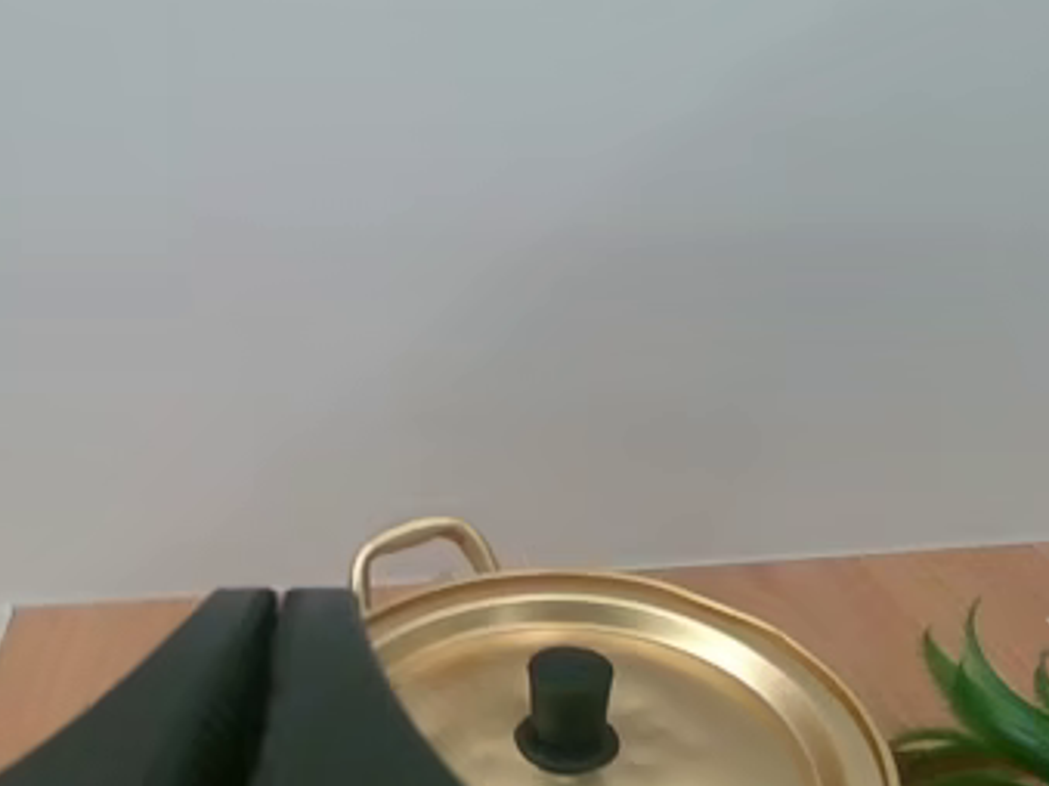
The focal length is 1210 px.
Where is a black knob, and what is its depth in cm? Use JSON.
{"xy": [564, 731], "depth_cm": 31.5}
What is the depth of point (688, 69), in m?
0.46
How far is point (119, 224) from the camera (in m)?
0.47
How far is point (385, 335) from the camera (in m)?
0.49
